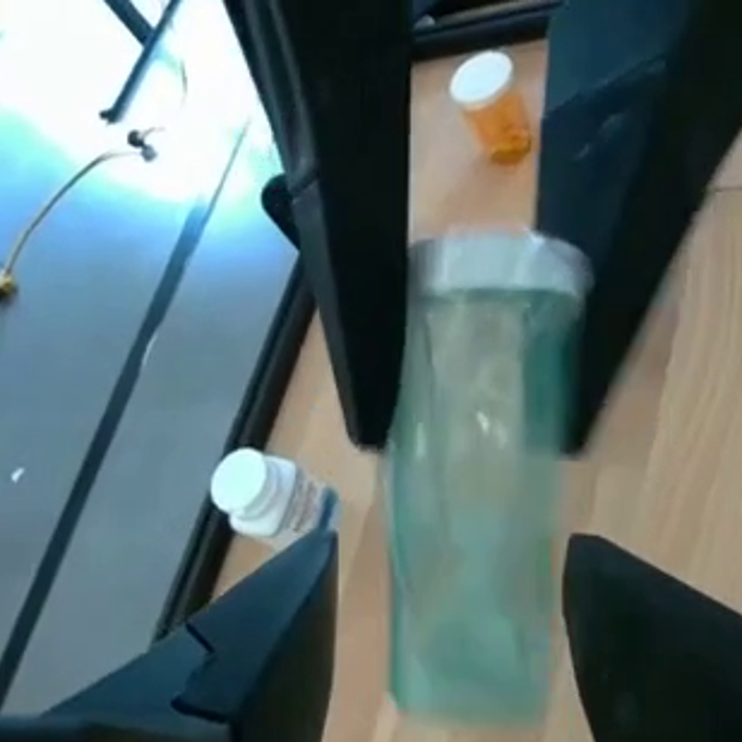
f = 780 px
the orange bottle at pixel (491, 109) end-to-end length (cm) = 8
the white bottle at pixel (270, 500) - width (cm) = 5
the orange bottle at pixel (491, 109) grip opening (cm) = 4
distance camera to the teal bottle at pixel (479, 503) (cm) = 10
